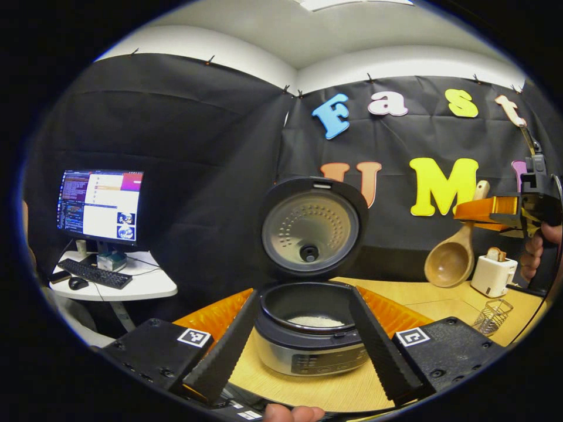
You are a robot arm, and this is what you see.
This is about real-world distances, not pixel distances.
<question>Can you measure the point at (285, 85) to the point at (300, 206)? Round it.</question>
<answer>136 cm</answer>
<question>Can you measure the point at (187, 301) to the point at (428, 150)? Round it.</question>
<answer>143 cm</answer>
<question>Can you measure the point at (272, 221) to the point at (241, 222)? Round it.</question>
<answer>69 cm</answer>
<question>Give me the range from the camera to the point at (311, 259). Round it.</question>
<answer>35 cm</answer>
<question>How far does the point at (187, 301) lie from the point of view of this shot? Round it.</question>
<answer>79 cm</answer>
